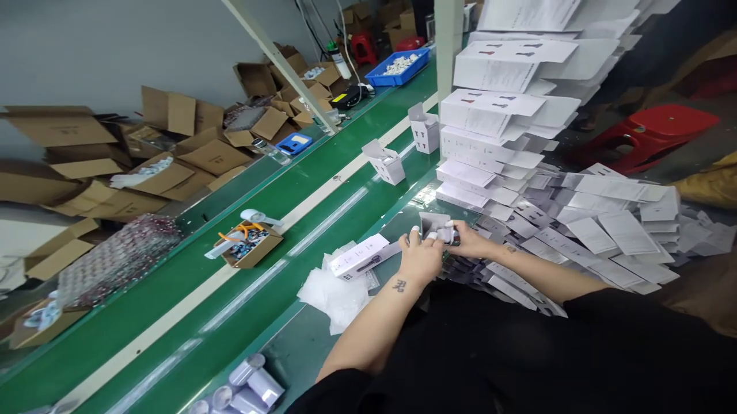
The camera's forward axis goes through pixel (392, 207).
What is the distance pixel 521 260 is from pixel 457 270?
2.733 ft

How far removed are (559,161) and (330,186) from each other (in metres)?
2.040

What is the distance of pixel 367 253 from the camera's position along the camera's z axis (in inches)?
21.61

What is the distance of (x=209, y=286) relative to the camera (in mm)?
707

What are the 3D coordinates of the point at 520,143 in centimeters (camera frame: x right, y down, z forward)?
(30.7, -20.3, 43.4)

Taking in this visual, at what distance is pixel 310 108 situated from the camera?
3.084 feet

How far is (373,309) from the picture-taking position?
286mm

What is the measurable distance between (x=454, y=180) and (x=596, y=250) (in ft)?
2.074

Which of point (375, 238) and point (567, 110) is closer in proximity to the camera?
point (567, 110)

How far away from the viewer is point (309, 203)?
2.725ft

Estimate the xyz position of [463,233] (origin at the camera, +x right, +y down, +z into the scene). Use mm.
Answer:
(161, 80, 411)

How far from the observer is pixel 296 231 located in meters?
0.816

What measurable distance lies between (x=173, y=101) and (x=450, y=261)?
3.435 m

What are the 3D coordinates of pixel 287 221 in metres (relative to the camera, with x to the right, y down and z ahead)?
(-0.464, 0.088, 0.796)

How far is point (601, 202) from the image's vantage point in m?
0.650

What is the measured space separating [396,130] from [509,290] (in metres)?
1.136

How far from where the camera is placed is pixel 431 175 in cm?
77.1

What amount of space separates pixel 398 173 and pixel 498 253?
49.0cm

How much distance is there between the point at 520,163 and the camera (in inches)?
17.52
